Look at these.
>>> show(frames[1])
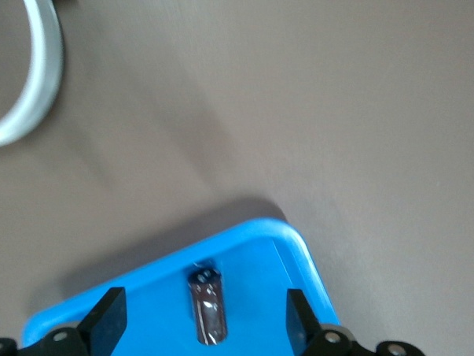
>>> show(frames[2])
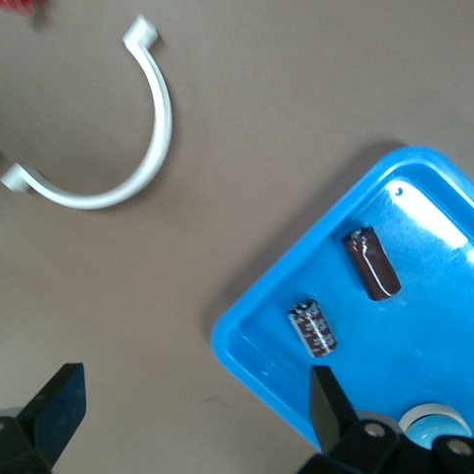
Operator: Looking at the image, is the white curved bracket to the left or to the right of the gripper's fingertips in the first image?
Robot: left
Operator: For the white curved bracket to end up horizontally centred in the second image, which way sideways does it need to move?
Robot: right
